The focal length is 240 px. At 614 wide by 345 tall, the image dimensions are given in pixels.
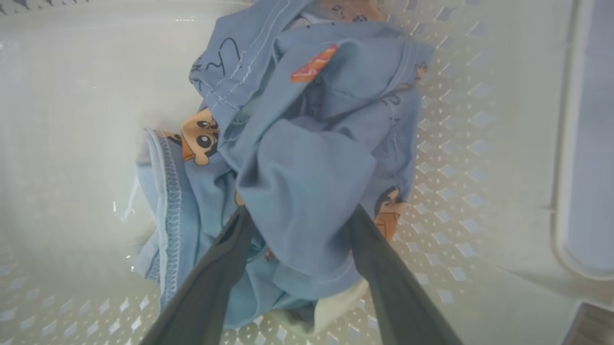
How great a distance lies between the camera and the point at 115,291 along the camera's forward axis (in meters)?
0.156

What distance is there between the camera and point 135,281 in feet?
0.539

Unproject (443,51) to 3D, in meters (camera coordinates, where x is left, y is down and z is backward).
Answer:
(-0.135, -0.112, -0.226)

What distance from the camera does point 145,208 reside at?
0.177 meters

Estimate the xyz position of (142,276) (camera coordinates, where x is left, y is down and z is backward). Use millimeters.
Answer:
(116, 79, -165)

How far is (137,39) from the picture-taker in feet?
0.508

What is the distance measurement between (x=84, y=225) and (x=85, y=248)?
0.056 feet

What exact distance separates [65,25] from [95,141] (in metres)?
0.076

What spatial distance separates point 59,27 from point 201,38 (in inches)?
3.40

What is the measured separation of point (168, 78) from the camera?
0.167m

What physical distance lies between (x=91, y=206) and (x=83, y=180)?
0.064 ft

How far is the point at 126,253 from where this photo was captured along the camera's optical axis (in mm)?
175

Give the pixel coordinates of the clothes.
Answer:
(307, 187)

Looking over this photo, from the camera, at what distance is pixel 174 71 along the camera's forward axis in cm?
16.7

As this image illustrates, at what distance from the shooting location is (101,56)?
15.1 cm
